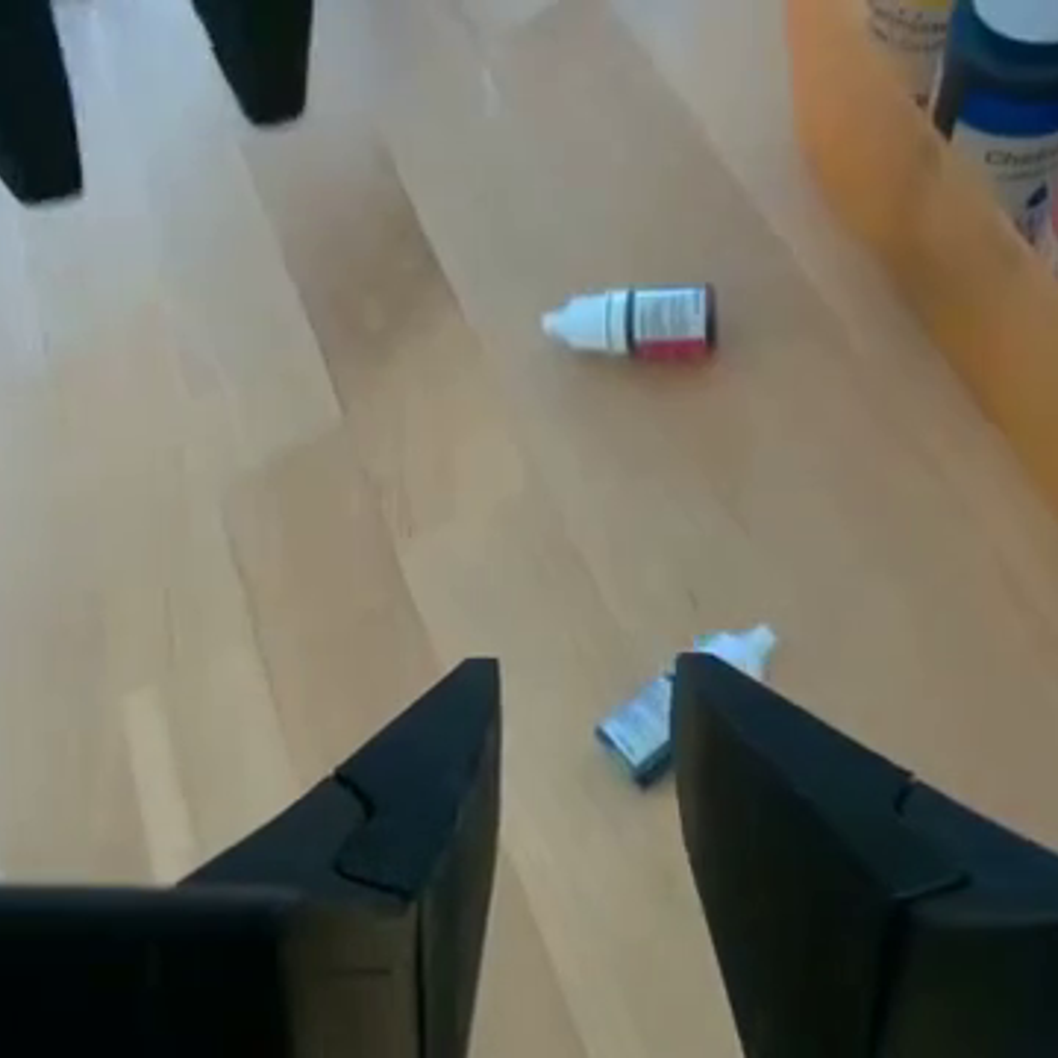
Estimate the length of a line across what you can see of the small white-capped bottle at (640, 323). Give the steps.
True size ≈ 5.0 cm
Edges: (542, 323), (715, 323)
Size in the image = 715 - 542 = 173 px
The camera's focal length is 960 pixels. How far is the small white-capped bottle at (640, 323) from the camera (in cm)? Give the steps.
Depth = focal length × true size / size in the image = 960 × 5.0 / 173 = 27.7 cm
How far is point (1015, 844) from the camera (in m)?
0.064
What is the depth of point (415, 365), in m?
0.297
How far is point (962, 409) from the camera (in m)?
0.249
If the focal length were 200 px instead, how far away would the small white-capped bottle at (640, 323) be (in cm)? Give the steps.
Depth = focal length × true size / size in the image = 200 × 5.0 / 173 = 5.8 cm
